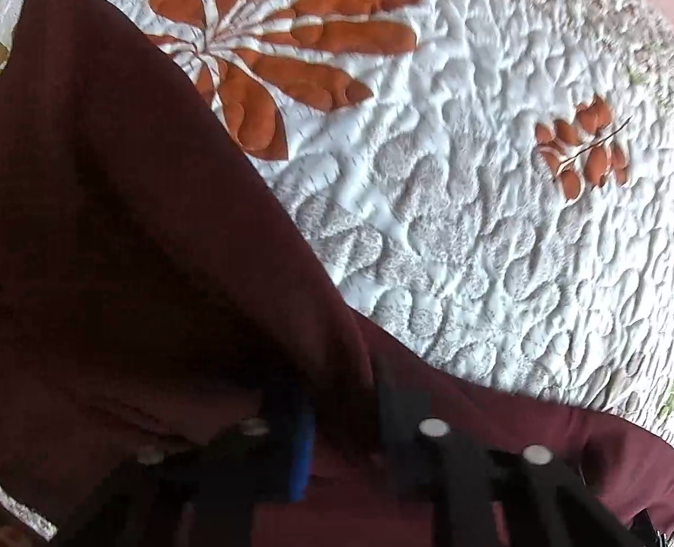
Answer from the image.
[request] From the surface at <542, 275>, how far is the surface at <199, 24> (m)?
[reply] Approx. 0.22m
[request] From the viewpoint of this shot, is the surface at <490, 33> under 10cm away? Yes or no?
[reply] No
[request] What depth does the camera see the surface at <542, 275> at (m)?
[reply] Approx. 0.15m
